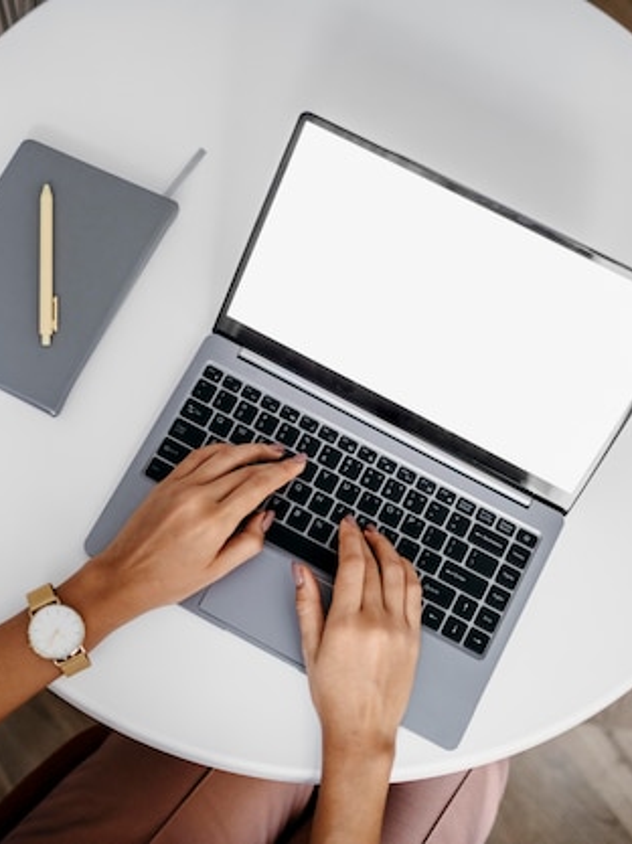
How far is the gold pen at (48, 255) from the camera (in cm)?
86.8
